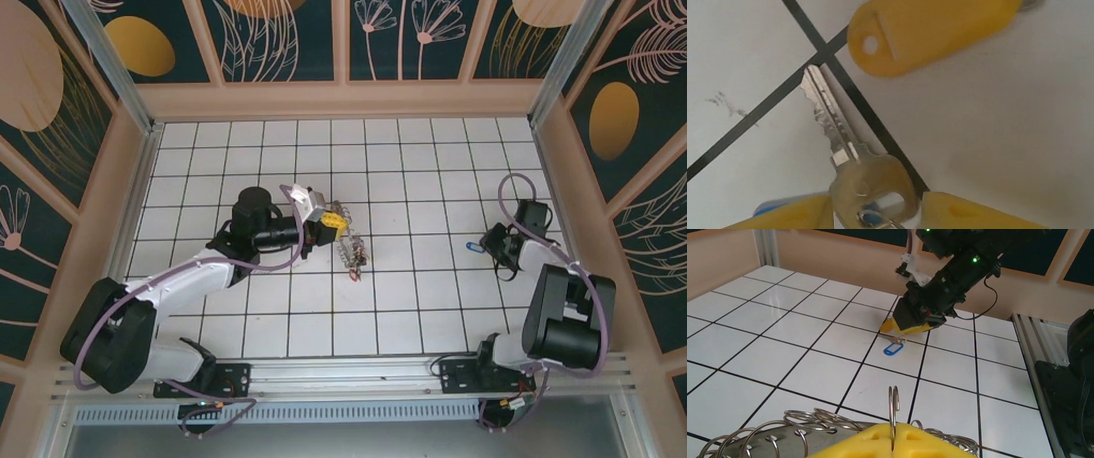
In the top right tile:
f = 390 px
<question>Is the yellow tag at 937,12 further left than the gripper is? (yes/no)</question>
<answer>no</answer>
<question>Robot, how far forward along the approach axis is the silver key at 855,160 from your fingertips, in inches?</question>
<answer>0.8</answer>
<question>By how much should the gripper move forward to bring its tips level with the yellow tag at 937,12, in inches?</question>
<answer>1.2</answer>
